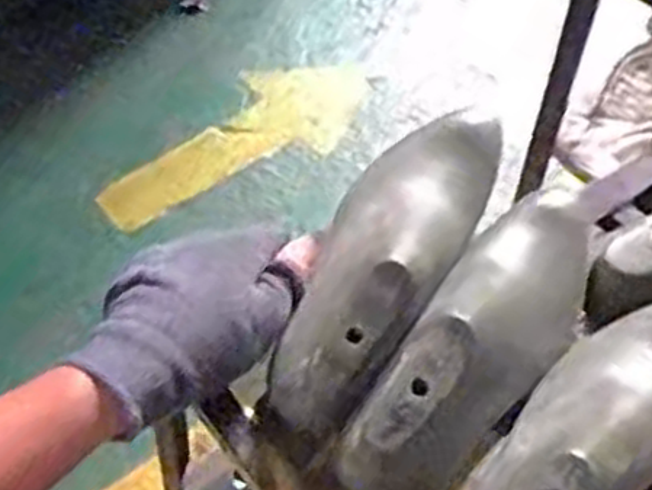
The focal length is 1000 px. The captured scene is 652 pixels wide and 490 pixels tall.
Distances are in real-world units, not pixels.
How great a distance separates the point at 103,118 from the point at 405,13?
2.433ft

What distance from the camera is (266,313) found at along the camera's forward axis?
55.7cm

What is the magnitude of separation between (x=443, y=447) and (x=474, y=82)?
167.4 centimetres

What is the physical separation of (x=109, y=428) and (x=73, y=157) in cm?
152.1

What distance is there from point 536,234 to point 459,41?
1668mm

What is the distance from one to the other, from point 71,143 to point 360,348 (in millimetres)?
1584

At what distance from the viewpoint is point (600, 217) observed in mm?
741

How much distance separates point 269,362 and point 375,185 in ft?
0.416

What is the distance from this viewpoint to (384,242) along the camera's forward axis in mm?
545

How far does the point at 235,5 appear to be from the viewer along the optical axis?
7.345 feet

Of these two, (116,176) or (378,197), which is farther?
(116,176)

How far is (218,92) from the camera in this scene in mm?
2073

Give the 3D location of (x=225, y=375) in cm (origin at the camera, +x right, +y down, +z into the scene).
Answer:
(-5.6, 7.3, 55.3)

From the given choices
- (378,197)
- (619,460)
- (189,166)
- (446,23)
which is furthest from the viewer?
(446,23)

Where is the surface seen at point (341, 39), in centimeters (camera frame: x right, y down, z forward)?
(3.5, -45.5, 222.1)

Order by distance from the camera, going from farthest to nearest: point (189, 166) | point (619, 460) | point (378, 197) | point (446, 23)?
point (446, 23)
point (189, 166)
point (378, 197)
point (619, 460)

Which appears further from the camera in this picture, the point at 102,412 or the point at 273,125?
the point at 273,125

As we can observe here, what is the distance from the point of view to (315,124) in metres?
2.054

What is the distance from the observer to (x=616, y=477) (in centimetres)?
47.6

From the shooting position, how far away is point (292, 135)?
2.022 metres

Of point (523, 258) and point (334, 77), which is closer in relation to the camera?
point (523, 258)

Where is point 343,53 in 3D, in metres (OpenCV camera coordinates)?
(0.038, -0.421, 2.198)

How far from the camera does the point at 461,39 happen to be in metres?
2.224
